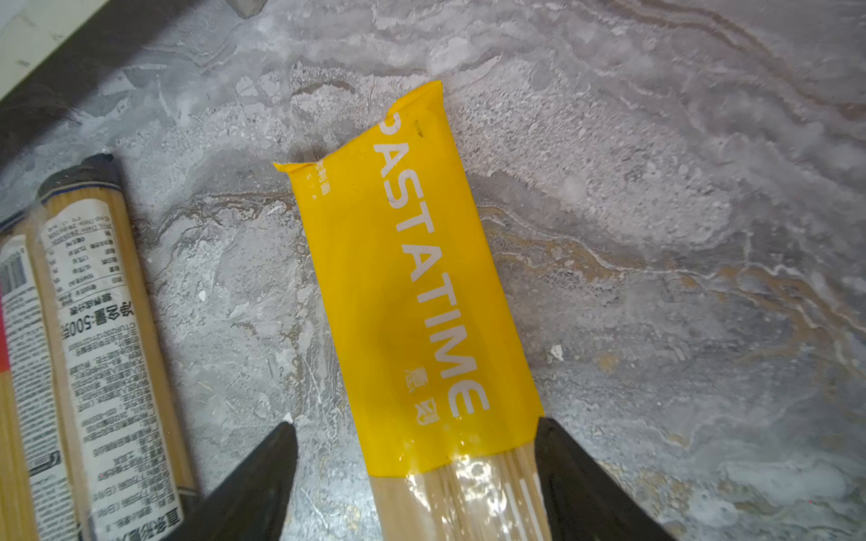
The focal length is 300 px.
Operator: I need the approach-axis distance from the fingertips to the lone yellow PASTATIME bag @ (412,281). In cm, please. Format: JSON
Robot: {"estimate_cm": 5.5}
